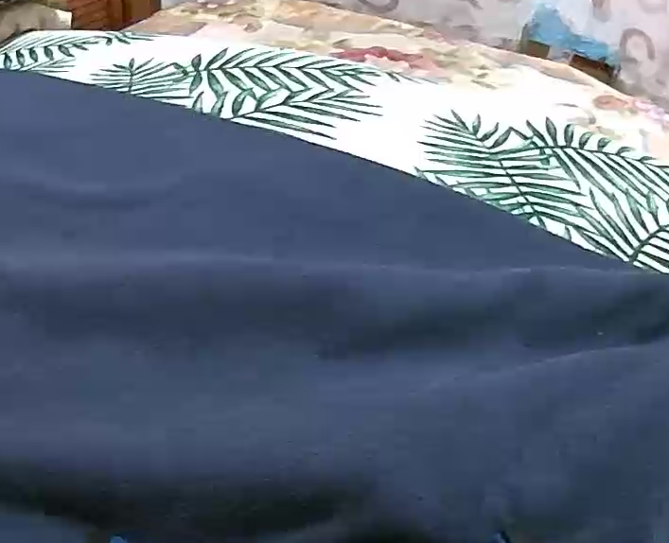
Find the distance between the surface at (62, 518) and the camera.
9.8 cm
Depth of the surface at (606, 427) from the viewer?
12.3 cm
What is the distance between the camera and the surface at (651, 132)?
112.4 cm
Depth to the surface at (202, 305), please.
14.0 cm
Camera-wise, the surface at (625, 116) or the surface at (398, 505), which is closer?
The surface at (398, 505)
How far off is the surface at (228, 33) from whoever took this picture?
128.5 cm
